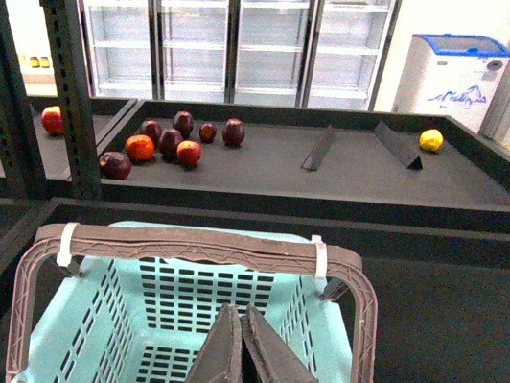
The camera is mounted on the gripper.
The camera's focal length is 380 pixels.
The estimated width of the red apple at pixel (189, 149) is seven centimetres.
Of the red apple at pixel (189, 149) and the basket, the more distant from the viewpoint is the red apple.
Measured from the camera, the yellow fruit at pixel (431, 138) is one hundred twenty-seven centimetres away.
